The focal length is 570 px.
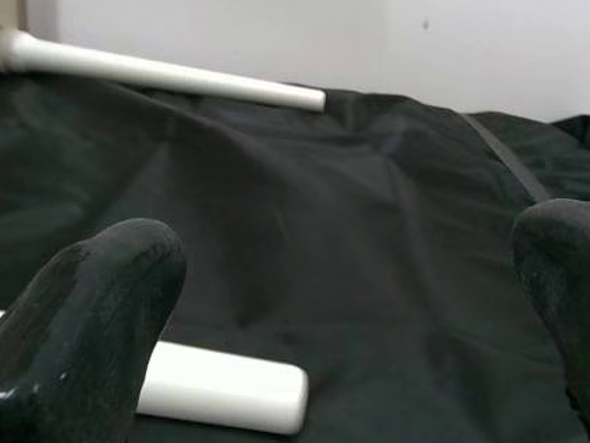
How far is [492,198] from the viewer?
465mm

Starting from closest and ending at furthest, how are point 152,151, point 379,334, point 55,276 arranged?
point 55,276, point 379,334, point 152,151

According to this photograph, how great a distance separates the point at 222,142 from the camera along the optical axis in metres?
0.460

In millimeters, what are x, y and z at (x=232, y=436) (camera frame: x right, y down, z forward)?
(-26, 89, 245)

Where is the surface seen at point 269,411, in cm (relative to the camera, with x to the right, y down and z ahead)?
(-1.1, 7.9, 24.5)

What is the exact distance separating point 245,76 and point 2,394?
0.647m

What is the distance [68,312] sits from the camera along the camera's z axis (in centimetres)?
6.8

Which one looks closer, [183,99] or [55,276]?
[55,276]

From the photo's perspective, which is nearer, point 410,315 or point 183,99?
point 410,315

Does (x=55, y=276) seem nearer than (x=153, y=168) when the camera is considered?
Yes

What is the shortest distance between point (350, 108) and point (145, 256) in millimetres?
541

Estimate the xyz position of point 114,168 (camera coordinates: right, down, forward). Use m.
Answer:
(-0.134, -0.040, 0.422)

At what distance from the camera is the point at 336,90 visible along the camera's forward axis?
2.168ft

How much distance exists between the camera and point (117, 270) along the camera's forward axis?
7.9cm

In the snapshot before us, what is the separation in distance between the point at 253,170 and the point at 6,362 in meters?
0.372

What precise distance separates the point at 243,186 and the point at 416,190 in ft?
0.459

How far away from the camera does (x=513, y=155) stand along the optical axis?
55.2cm

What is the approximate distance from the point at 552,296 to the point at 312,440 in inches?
7.08

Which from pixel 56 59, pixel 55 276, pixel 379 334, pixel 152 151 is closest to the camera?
pixel 55 276

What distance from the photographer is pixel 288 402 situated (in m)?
0.246

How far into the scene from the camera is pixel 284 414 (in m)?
0.245

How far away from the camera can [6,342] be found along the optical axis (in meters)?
0.064

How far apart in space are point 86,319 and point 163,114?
459mm
